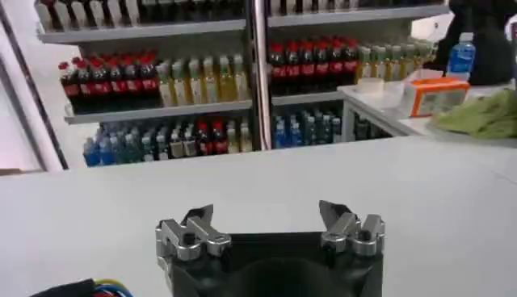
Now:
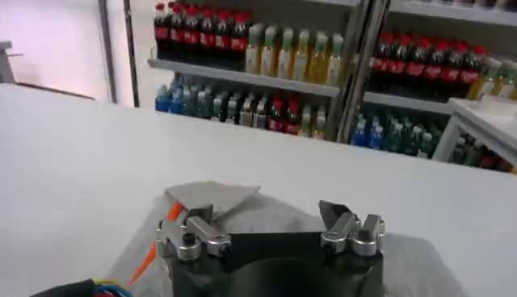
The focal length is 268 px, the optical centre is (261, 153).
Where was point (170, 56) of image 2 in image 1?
[86, 110]
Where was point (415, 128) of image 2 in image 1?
[325, 117]
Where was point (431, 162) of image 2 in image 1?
[305, 147]
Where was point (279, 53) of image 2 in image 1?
[190, 83]
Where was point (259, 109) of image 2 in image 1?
[187, 136]
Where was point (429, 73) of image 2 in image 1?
[320, 69]
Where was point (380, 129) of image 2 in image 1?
[297, 125]
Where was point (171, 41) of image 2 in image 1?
[84, 95]
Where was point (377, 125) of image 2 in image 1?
[294, 122]
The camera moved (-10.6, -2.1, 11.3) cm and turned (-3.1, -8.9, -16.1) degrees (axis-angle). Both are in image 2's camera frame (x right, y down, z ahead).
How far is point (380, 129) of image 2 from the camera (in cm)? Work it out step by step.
Same point in image 1: (297, 125)
Lens distortion: small
Without the rotation = (297, 125) rotated by (3.1, 8.9, 16.1) degrees = (349, 127)
Shift in x = 349 - 380 = -31 px
Pixels from centre = 349 - 261 = 88 px
Depth = (focal length * move right - pixels from centre * move ahead) / shift = (268 * (-10.6) - 88 * 11.3) / (-31) = (-2840.8 - 994.4) / (-31) = -3835.2 / (-31) = 123.7 cm
